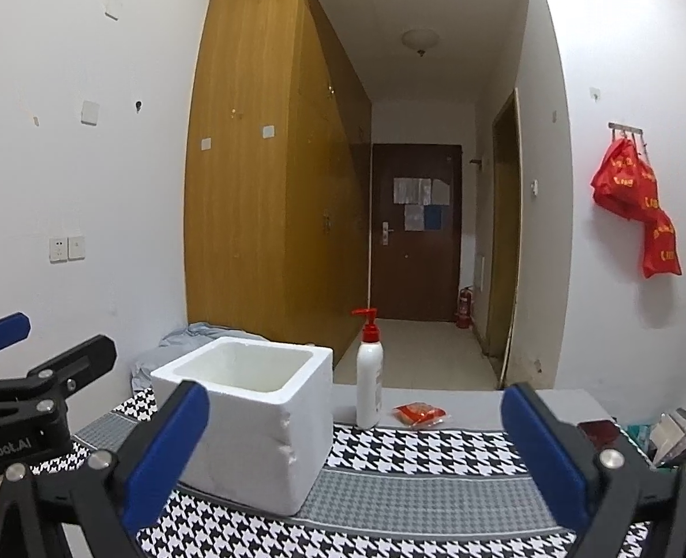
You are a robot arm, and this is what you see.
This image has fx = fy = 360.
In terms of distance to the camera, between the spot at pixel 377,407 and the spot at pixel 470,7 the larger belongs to the spot at pixel 470,7.
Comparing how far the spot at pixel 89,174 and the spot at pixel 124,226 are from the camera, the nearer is the spot at pixel 89,174.
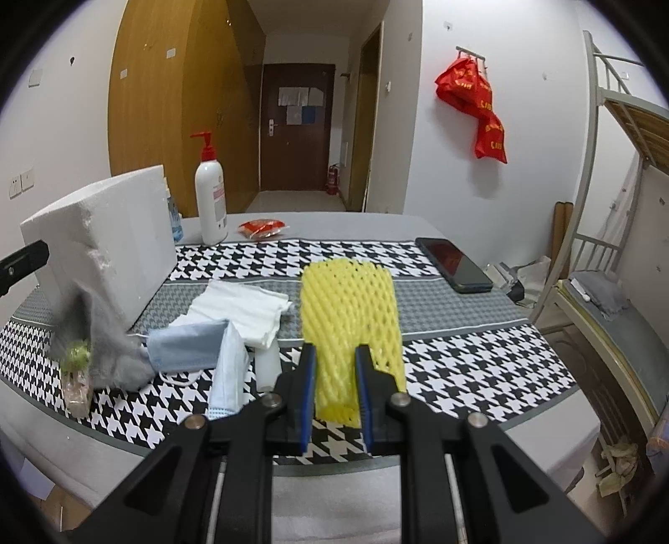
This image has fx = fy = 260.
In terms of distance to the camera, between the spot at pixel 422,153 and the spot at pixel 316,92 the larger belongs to the spot at pixel 316,92.
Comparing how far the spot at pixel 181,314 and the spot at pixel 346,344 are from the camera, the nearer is the spot at pixel 346,344.
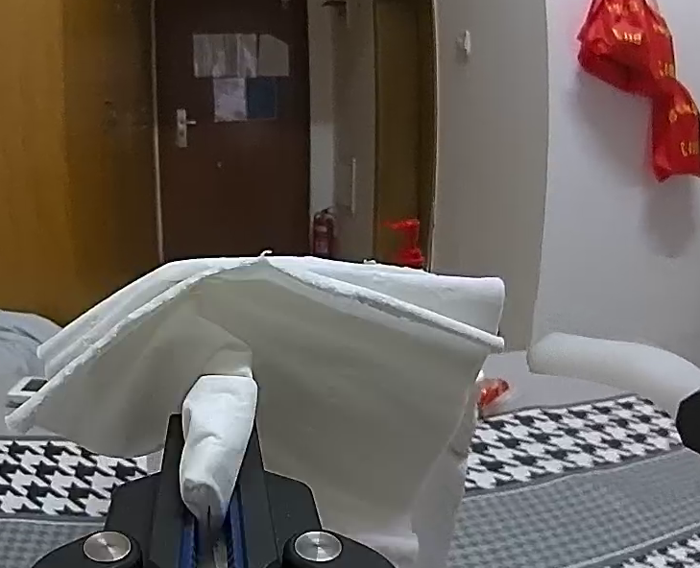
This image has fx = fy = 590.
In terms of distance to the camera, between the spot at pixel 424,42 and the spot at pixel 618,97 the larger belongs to the spot at pixel 424,42.
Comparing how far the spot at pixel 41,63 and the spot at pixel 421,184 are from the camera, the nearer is the spot at pixel 41,63.
